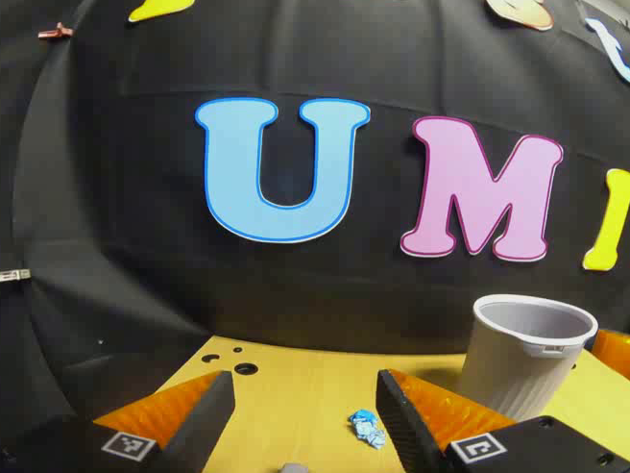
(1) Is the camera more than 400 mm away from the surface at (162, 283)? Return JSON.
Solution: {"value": true}
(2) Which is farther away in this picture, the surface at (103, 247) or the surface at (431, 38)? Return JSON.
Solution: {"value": "surface at (103, 247)"}
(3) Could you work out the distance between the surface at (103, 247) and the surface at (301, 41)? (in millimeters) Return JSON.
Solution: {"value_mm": 614}
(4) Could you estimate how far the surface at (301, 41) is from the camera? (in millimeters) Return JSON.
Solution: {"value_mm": 434}
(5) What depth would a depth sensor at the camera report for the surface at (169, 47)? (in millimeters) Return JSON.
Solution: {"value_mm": 438}
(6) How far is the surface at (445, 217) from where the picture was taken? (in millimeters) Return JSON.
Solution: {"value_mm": 530}
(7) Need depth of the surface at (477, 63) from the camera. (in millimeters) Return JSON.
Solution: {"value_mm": 434}
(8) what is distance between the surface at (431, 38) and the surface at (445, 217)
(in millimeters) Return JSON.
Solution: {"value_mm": 385}
